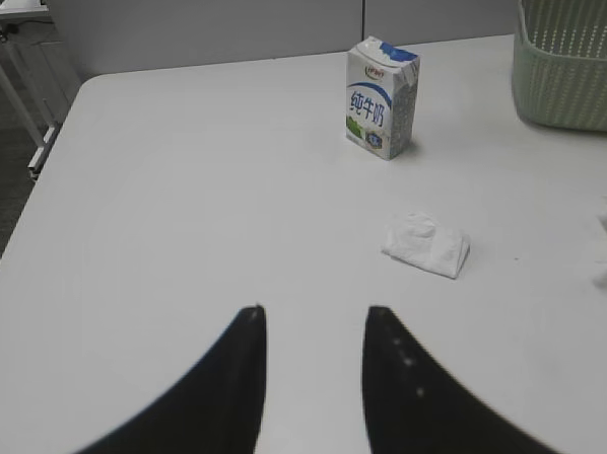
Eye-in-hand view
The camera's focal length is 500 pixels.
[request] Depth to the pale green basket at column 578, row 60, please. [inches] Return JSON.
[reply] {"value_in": 17.7}
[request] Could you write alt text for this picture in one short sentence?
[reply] A gripper's dark fingers reach over a white surface with a small carton, a crumpled white piece of tissue or cloth, and part of a green basket.
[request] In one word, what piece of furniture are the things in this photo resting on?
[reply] Table
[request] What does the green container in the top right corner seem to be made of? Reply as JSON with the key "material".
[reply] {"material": "plastic"}
